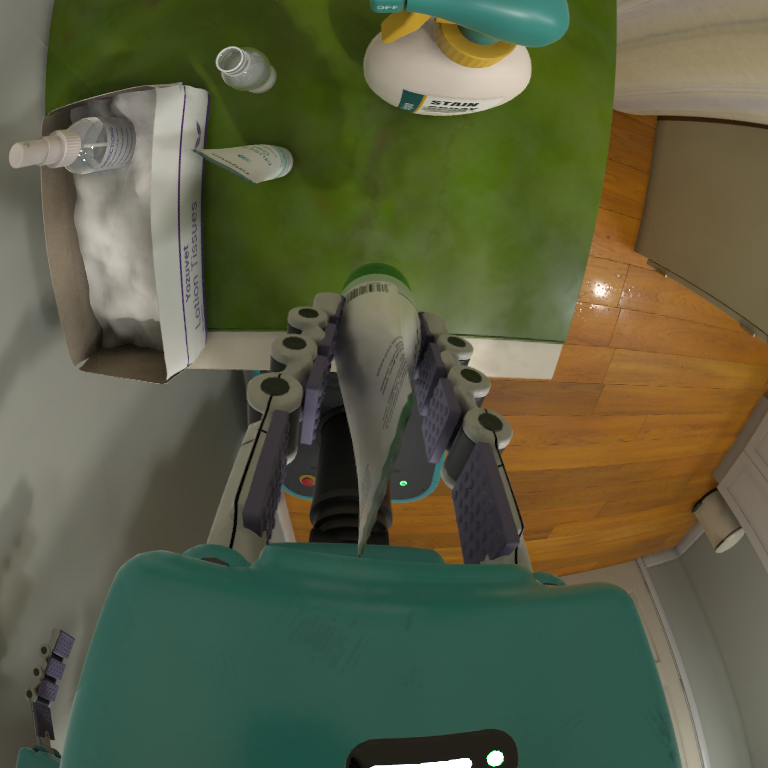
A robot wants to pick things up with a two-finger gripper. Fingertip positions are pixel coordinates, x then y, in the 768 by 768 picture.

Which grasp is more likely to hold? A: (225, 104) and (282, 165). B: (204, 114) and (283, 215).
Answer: B

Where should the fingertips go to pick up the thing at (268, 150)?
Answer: [[228, 182], [258, 140]]

